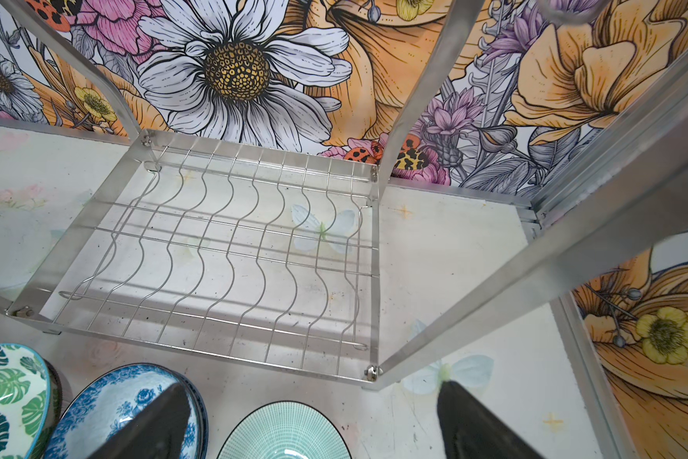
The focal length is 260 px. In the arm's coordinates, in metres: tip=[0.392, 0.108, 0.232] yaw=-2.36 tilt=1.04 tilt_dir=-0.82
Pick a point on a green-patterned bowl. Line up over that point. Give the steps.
Green-patterned bowl: pixel (288, 435)
Going straight down, the gripper lands at: (301, 415)
Gap right in the picture ≈ -0.011 m
Gap up in the picture ≈ -0.013 m
Picture right, in the arm's axes = (cos(yaw), sin(yaw)) = (cos(-2.36), sin(-2.36)) = (-0.710, -0.704)
Picture up, in the arm's axes = (-sin(yaw), cos(yaw)) = (0.704, -0.710)
Move = gap right × picture right + gap up × picture up = -0.011 × (-0.710, -0.704) + (-0.013) × (0.704, -0.710) = (-0.001, 0.017) m
Goal = tip + move = (0.392, 0.108) + (-0.001, 0.017) = (0.391, 0.125) m
Distance to move = √((-0.001)² + 0.017²) = 0.017 m
Lined up before moving (within 0.02 m)? 0.017 < 0.02, so yes
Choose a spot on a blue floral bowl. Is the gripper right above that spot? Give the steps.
Blue floral bowl: pixel (111, 401)
Going straight down, the gripper lands at: (301, 415)
Gap right in the picture ≈ -0.170 m
Gap up in the picture ≈ 0.012 m
Picture right, in the arm's axes = (cos(yaw), sin(yaw)) = (cos(-2.36), sin(-2.36)) = (-0.710, -0.704)
Picture up, in the arm's axes = (-sin(yaw), cos(yaw)) = (0.704, -0.710)
Move = gap right × picture right + gap up × picture up = -0.170 × (-0.710, -0.704) + 0.012 × (0.704, -0.710) = (0.129, 0.111) m
Goal = tip + move = (0.392, 0.108) + (0.129, 0.111) = (0.521, 0.219) m
Distance to move = √(0.129² + 0.111²) = 0.170 m
Lined up (within 0.02 m)? 0.170 ≥ 0.02, so no
